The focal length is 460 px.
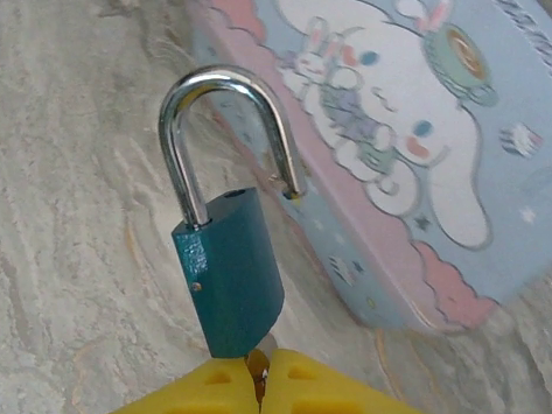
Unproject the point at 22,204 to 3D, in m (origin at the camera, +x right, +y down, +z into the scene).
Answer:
(-0.123, -0.001, 0.214)

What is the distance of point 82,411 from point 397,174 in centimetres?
16.8

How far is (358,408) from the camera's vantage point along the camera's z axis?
0.070 metres

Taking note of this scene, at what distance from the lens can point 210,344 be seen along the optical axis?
0.084 metres

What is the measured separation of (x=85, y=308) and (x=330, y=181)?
129mm

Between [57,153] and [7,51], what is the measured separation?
0.212ft

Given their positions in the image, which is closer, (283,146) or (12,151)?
(283,146)

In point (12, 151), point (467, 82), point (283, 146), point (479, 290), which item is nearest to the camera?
point (283, 146)

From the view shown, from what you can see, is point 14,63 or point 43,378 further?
point 14,63

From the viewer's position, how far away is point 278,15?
17.8 centimetres

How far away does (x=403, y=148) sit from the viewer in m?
0.171

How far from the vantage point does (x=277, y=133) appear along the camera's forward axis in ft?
0.244

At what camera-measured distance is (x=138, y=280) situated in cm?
21.5

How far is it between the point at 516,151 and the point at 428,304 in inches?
2.81

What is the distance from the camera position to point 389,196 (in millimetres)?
165

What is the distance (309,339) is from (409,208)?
0.297 feet

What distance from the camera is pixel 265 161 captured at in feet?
0.769

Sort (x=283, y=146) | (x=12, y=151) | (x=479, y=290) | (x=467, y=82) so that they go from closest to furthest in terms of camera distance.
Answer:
(x=283, y=146) → (x=479, y=290) → (x=467, y=82) → (x=12, y=151)

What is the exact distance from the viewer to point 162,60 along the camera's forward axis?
0.246 metres

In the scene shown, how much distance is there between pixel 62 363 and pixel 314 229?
0.421 ft

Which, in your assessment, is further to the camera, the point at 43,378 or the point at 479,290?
the point at 43,378

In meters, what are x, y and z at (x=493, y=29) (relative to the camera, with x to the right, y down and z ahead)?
(0.090, -0.074, 0.192)

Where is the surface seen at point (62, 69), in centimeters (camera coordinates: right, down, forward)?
(-11.3, -7.3, 23.5)
